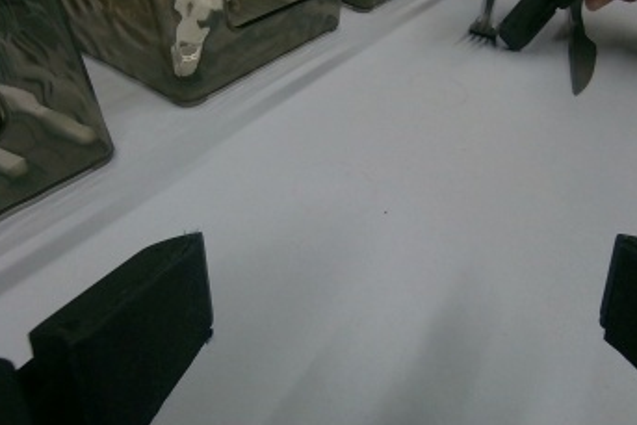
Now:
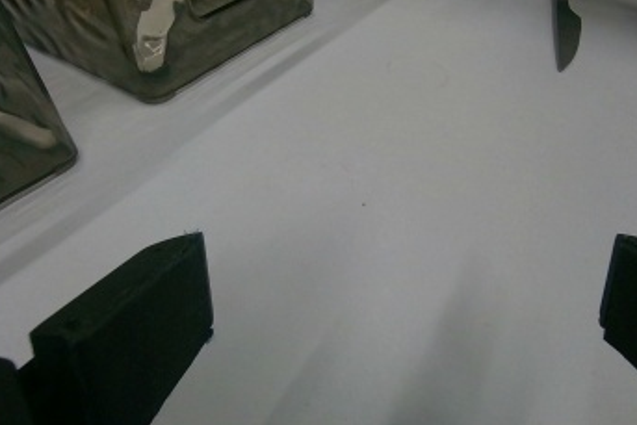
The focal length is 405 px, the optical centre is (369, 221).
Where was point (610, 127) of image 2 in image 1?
[623, 151]
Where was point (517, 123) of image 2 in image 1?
[533, 143]
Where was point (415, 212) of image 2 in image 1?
[433, 223]
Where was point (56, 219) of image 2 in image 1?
[91, 211]
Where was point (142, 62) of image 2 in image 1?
[178, 66]
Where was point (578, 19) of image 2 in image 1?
[593, 47]
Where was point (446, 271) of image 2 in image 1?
[463, 282]
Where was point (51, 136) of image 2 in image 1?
[91, 132]
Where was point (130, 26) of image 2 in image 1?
[170, 32]
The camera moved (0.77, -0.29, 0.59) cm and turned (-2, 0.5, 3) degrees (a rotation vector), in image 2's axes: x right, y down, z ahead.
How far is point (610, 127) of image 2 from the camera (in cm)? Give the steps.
In image 1: (623, 151)
Lens distortion: small
With the camera's turn undone = (623, 151) rotated by (2, -0.5, -3) degrees = (616, 124)
Parallax in x = 616 - 610 = 6 px, too small to triangulate
Depth ≈ 25.1 cm
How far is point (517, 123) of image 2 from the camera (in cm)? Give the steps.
In image 1: (533, 143)
Lens distortion: small
With the camera's turn undone = (533, 143) rotated by (2, -0.5, -3) degrees = (525, 120)
Parallax in x = 525 - 517 = 8 px, too small to triangulate
Depth ≈ 24.1 cm
